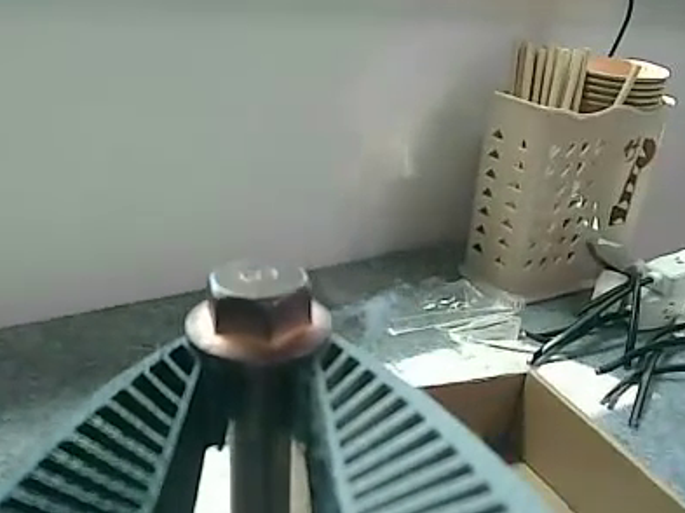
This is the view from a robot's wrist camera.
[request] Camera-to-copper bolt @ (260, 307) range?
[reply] 11.2 centimeters
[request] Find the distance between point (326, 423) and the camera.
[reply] 10.5 centimeters
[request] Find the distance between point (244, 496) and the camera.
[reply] 12.3 centimeters
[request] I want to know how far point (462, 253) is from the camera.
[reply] 71.2 centimeters
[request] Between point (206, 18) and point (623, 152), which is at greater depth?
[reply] point (623, 152)
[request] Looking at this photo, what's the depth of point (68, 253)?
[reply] 50.3 centimeters
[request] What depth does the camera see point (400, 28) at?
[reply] 59.6 centimeters
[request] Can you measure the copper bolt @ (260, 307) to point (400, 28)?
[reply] 52.0 centimeters
